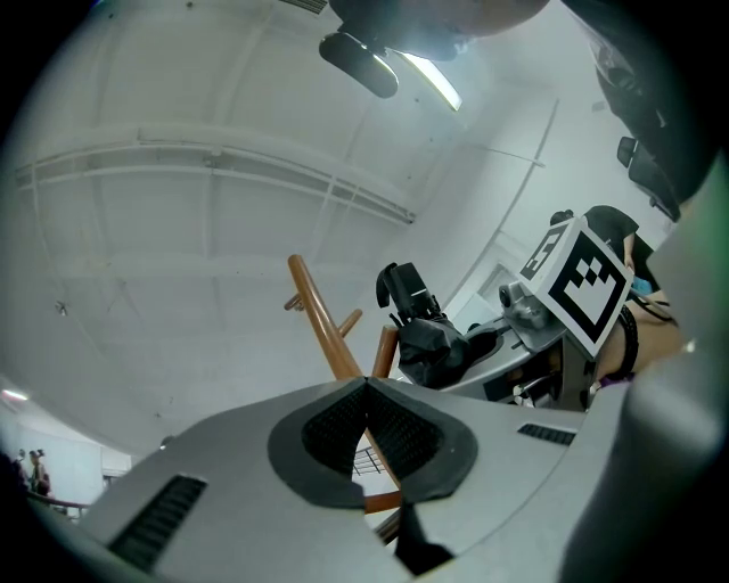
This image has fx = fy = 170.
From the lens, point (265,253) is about 2.05 m away.
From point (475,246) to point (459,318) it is 2.66 m.
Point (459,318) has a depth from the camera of 4.20 m.
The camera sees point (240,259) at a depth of 1.90 m.
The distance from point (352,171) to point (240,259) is 1.75 m.
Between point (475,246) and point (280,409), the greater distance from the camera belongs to point (475,246).
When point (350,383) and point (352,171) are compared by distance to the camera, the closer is point (350,383).
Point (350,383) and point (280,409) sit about 0.04 m from each other.
